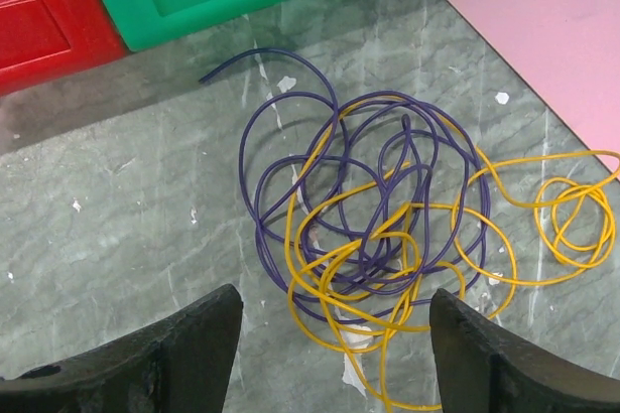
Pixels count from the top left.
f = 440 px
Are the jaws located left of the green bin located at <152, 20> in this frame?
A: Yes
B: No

B: No

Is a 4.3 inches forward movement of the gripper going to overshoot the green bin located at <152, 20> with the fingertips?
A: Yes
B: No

A: Yes

